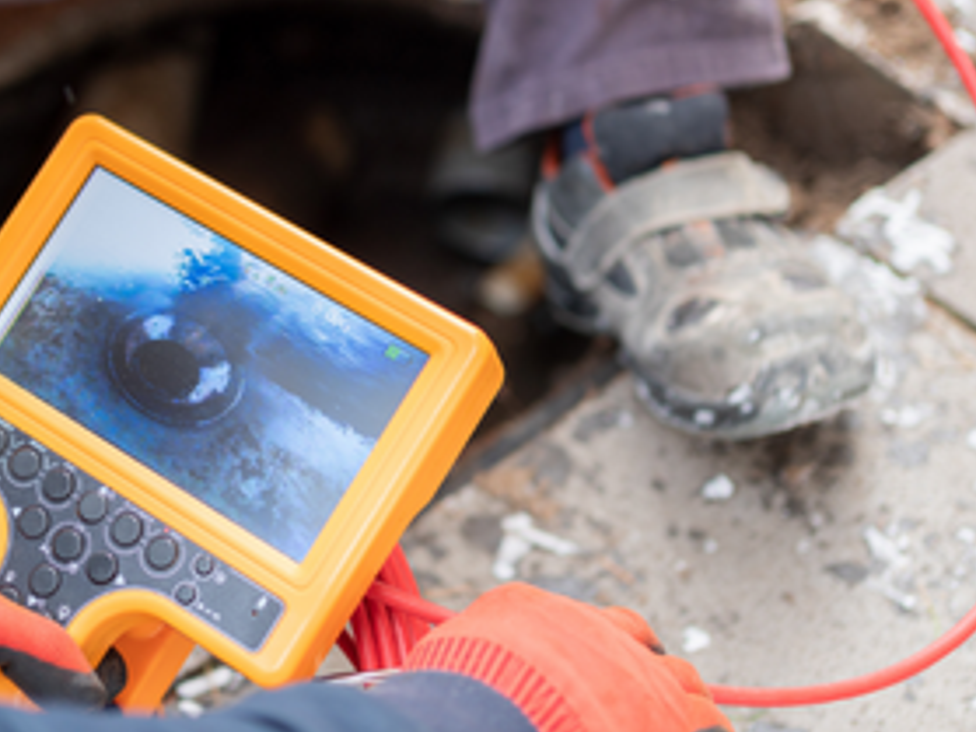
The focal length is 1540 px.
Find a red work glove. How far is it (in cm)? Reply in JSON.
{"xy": [589, 698], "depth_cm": 60.3}
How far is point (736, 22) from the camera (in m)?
0.872
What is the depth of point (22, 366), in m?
0.712
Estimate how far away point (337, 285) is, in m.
0.687
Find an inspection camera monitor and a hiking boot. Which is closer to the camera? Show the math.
Inspection camera monitor: pixel (187, 418), depth ≈ 69.4 cm
Hiking boot: pixel (694, 271), depth ≈ 84.0 cm
Comparison: 69.4 < 84.0
Closer: inspection camera monitor
